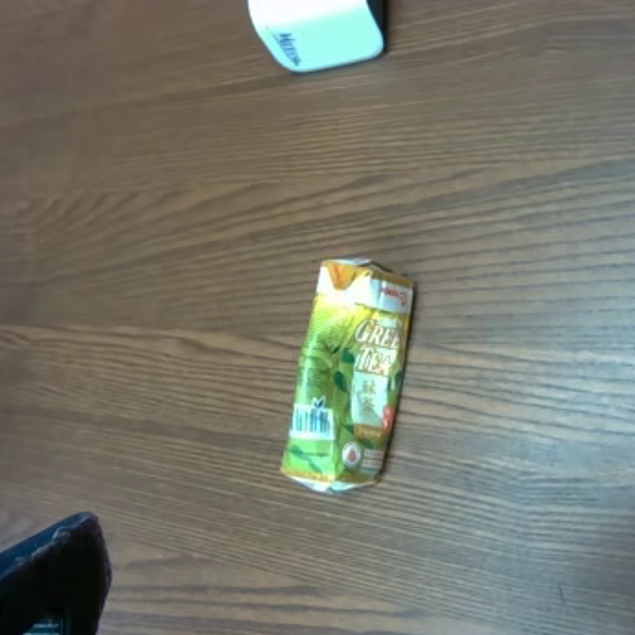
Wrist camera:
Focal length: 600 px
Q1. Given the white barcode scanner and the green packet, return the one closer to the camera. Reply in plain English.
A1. Of the white barcode scanner and the green packet, the lower depth value goes to the green packet.

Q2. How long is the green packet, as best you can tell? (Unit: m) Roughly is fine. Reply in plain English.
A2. The maximum extent of the green packet is roughly 0.13 m.

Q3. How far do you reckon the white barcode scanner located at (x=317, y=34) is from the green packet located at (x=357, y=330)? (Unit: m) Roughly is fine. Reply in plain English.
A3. The direct distance between the white barcode scanner located at (x=317, y=34) and the green packet located at (x=357, y=330) works out to 0.23 m.

